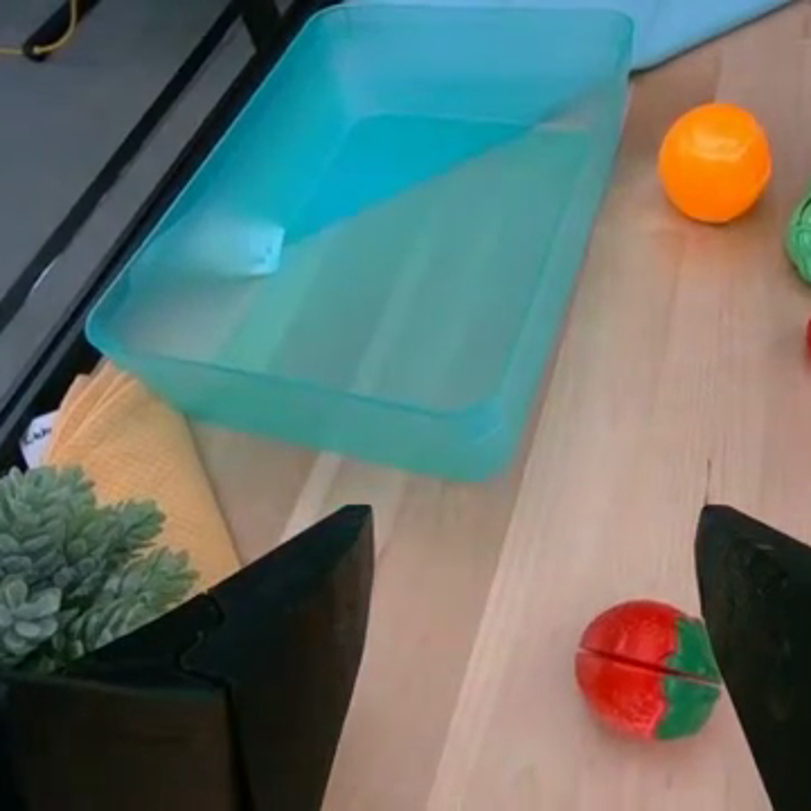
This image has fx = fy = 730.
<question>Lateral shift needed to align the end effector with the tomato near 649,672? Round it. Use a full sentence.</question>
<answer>I need to move sideways to line up with the tomato near 649,672, and the move is 4 cm right.</answer>
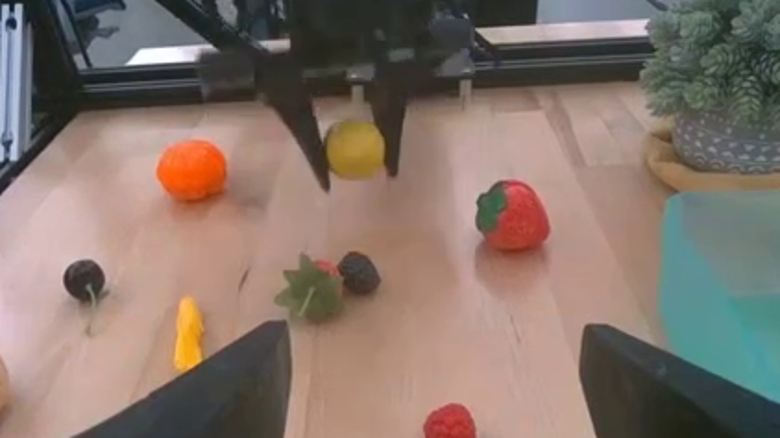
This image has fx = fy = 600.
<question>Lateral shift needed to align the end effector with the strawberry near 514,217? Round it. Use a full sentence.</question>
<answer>I need to move sideways to line up with the strawberry near 514,217, and the move is 7 cm right.</answer>
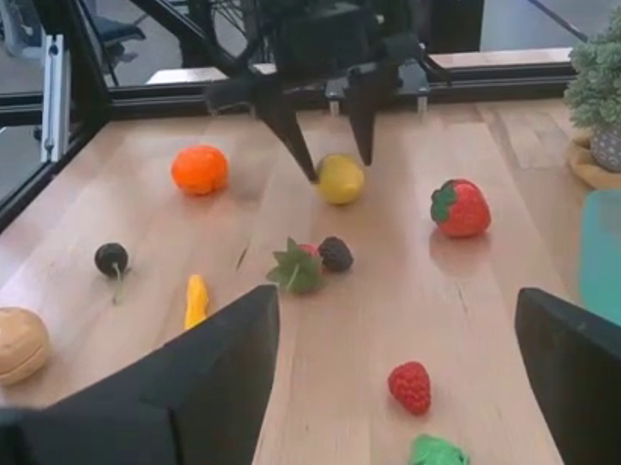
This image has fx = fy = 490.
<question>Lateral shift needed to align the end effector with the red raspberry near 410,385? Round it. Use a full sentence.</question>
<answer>I need to move sideways to line up with the red raspberry near 410,385, and the move is 2 cm right.</answer>
